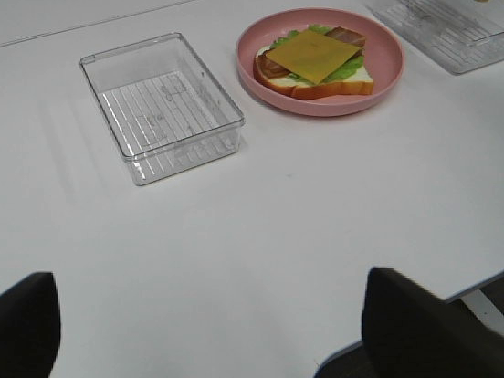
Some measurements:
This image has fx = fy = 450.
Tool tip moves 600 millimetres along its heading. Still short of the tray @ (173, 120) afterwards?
no

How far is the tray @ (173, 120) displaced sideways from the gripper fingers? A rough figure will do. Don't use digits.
left thirty-seven millimetres

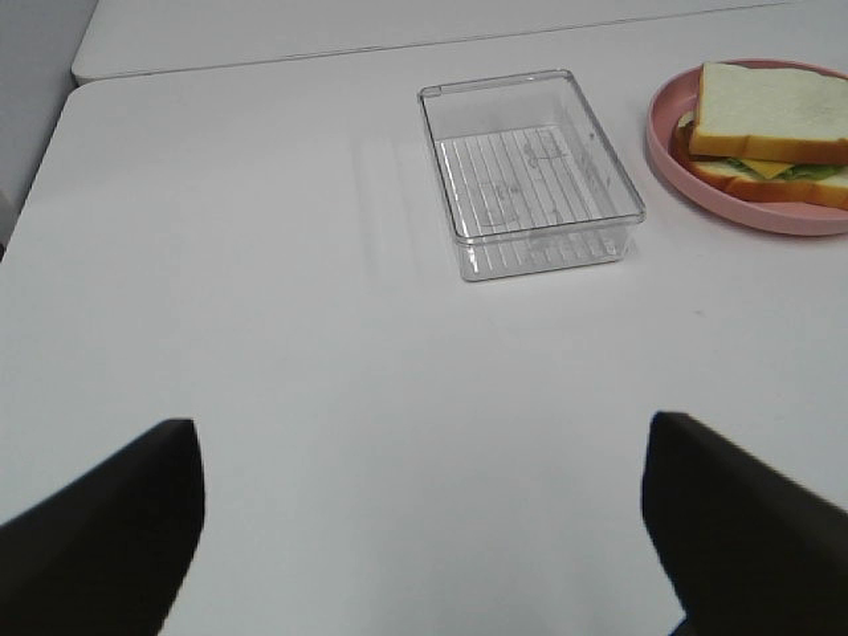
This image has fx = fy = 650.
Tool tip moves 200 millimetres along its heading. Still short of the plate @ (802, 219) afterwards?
yes

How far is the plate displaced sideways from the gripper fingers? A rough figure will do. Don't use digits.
right two hundred seventy-six millimetres

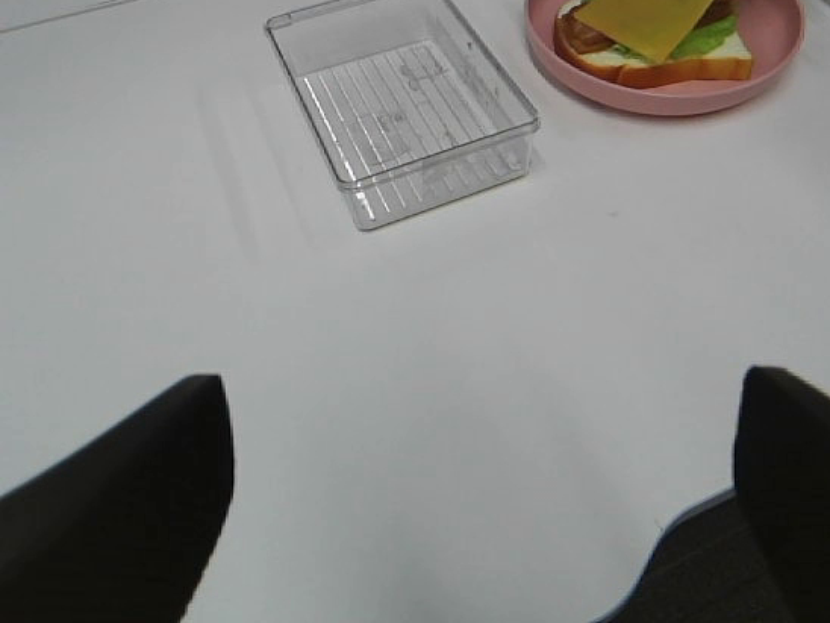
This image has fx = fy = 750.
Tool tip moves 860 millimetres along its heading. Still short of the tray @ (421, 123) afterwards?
no

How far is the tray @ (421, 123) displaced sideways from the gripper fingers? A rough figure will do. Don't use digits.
left thirty-seven millimetres

